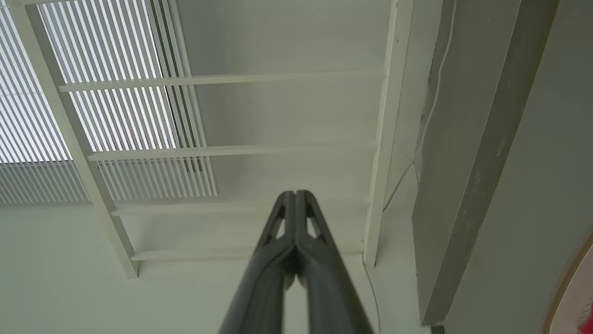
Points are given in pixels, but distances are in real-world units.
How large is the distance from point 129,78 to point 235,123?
344 mm

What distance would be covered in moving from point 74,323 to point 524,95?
1.503 meters

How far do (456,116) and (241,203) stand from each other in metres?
0.702

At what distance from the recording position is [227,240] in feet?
3.628

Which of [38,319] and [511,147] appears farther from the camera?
[38,319]

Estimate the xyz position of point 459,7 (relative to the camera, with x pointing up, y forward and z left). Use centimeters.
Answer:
(39.5, 75.5, -40.4)

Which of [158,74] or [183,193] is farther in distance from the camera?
[183,193]

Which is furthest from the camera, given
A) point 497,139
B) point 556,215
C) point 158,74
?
point 158,74

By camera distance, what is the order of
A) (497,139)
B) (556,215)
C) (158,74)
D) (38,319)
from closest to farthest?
(556,215) < (497,139) < (158,74) < (38,319)

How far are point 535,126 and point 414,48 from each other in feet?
1.417

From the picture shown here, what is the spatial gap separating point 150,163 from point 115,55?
34.4 centimetres

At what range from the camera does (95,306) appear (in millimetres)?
1037

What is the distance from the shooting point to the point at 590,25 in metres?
0.484

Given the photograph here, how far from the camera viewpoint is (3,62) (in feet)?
3.039

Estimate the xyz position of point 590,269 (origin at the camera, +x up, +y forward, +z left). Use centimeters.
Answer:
(-13.1, 37.7, -37.6)

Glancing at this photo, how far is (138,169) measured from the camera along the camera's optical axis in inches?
39.31

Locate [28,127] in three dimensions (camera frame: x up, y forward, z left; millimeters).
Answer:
(147, 1056, 993)

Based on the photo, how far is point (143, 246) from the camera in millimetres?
1090

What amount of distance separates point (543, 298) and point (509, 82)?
43.7 cm

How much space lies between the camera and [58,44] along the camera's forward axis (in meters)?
0.782

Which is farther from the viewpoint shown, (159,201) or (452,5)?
(159,201)

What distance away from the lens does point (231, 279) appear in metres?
1.073

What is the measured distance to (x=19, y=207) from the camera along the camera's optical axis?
1166 mm
